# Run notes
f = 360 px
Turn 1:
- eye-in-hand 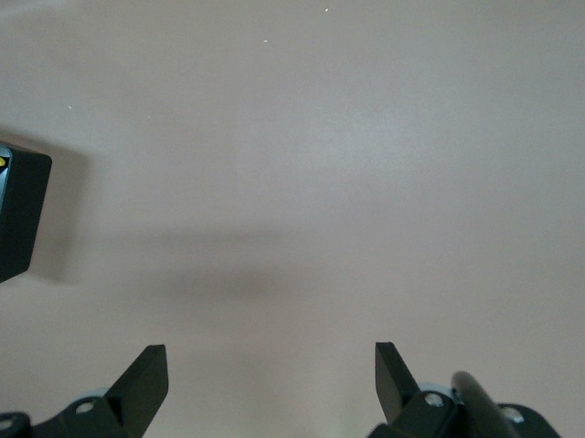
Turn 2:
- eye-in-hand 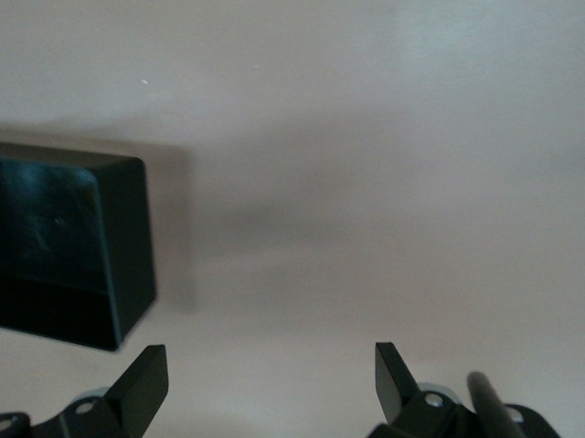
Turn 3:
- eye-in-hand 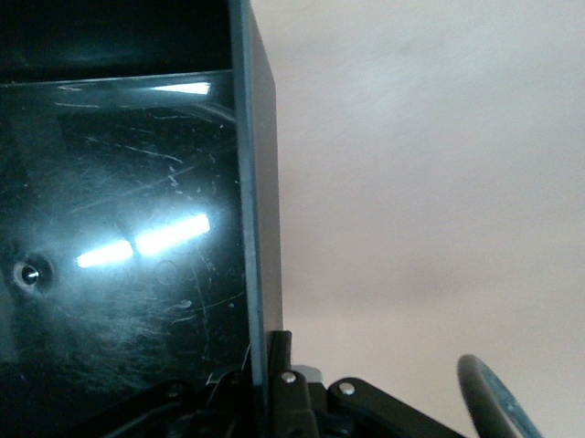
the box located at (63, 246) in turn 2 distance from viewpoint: 50.7 cm.
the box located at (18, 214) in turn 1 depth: 58.8 cm.
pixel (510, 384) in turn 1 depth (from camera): 66.5 cm.
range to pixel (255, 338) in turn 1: 66.9 cm.
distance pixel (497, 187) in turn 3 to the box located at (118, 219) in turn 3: 34.6 cm.
